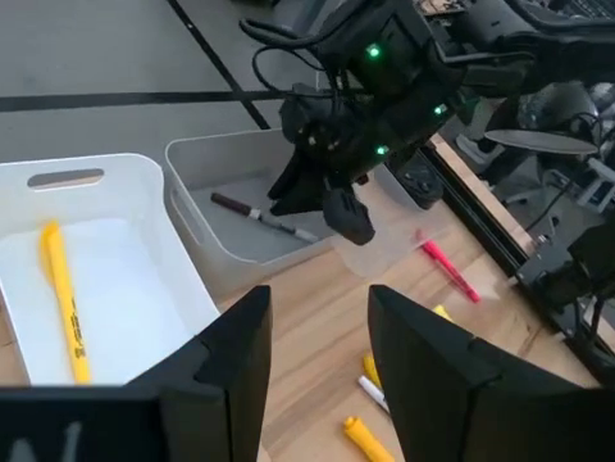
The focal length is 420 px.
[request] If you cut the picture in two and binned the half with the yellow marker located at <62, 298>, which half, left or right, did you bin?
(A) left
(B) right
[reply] (A) left
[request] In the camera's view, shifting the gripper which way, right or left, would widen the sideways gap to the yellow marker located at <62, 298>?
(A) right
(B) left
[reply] (A) right
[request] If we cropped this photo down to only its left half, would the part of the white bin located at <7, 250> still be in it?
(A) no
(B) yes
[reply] (B) yes
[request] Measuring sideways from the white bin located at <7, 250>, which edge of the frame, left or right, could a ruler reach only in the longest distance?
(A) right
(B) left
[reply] (A) right
